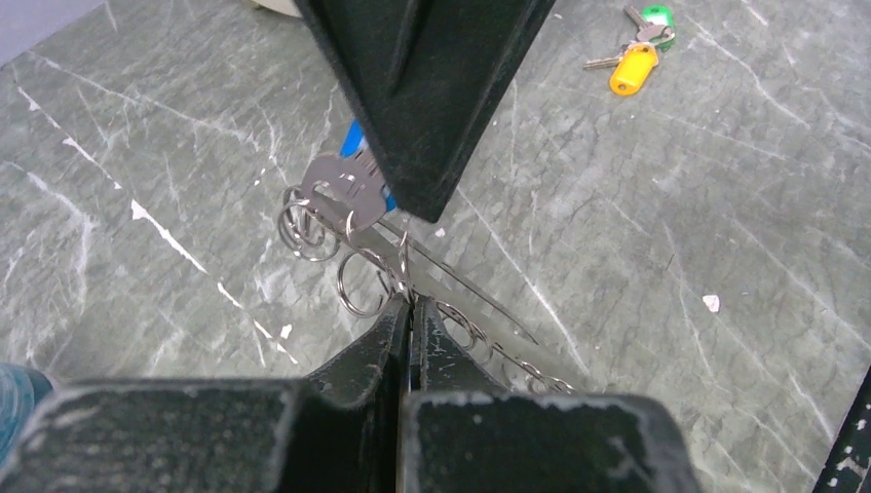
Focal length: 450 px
[request] If the small white scrap at column 712, row 300 drifted to the left in the image, would it gain clearance from the key at column 352, row 177?
[reply] no
[request] Once the picture is given a quarter turn to the left, is the key at column 352, row 177 positioned higher or lower than the small white scrap at column 712, row 300?
[reply] lower
[request] Suppose the small white scrap at column 712, row 300 were placed in the key at column 352, row 177's spot. Would it appear smaller in the camera image than it does now?
[reply] no
